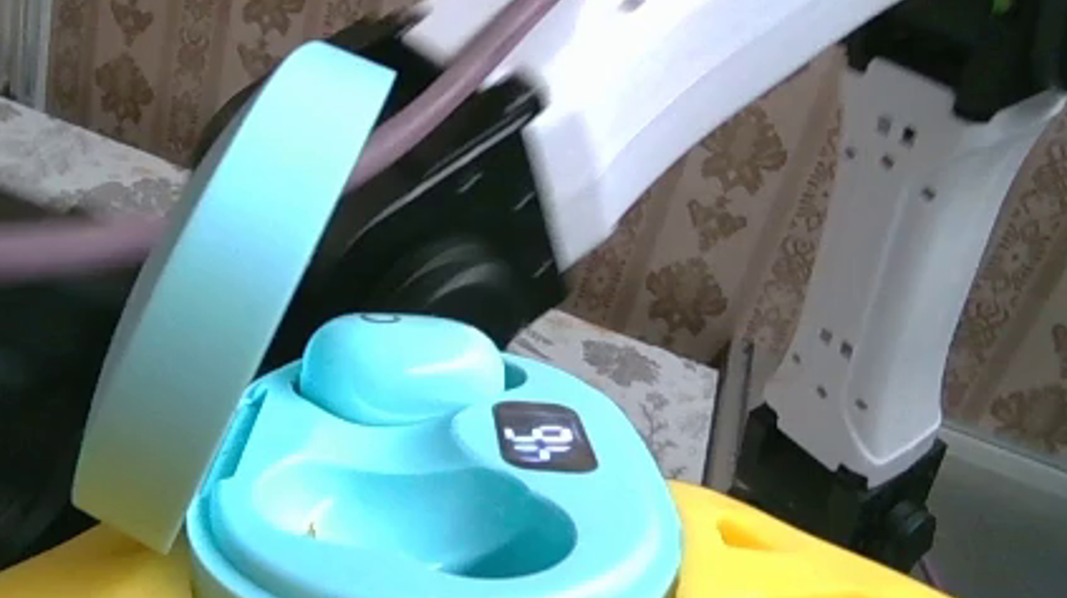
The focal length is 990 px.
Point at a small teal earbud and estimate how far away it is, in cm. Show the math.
Location: (379, 369)
Opposite edges: (301, 369), (503, 369)
Size in the image = 503 − 301 = 202 px
Real size ≈ 2.0 cm
Distance from the camera = focal length × real size ÷ size in the image = 990 × 2.0 ÷ 202 = 9.8 cm
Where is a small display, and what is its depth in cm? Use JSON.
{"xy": [541, 437], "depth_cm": 8.9}
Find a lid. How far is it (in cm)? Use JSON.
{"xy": [215, 286], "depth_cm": 6.6}
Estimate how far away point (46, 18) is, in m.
0.968
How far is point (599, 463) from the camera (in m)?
0.084
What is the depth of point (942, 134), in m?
0.337
